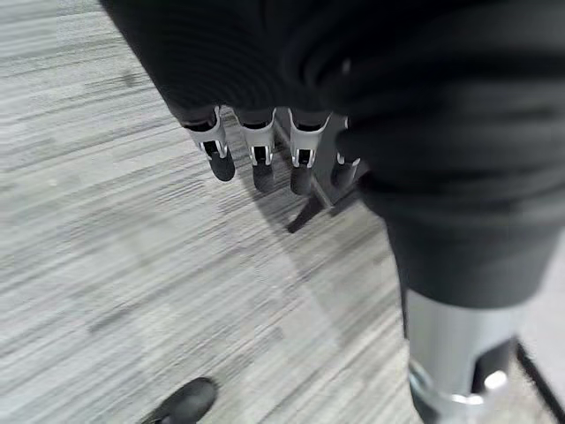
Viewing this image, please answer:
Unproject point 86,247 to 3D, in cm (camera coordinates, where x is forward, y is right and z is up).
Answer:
(53.2, -38.7, -3.5)

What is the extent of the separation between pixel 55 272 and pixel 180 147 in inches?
13.98

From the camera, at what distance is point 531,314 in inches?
28.59

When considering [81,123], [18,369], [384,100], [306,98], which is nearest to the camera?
[384,100]

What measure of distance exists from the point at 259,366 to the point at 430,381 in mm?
563

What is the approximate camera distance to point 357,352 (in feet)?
2.18

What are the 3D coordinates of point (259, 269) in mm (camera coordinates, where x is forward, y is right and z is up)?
(636, -67, -94)

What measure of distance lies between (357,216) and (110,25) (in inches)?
31.58

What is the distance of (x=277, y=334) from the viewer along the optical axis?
24.09 inches

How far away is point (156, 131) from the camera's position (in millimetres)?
646

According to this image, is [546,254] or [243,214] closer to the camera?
[546,254]

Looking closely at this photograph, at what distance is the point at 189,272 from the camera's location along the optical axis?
583mm

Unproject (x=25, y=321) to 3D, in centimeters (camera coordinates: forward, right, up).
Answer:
(47.1, -45.2, -15.8)

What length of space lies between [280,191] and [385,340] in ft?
1.52

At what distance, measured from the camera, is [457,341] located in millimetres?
72

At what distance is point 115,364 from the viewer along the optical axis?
0.50 meters

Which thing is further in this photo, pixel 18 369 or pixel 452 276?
pixel 18 369

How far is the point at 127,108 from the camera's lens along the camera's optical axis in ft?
2.09

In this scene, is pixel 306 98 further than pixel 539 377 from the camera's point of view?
No

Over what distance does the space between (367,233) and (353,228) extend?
1.83 inches

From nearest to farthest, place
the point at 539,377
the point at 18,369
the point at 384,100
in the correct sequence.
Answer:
1. the point at 384,100
2. the point at 18,369
3. the point at 539,377

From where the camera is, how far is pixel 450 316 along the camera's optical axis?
2.76 inches

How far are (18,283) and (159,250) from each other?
0.758 ft
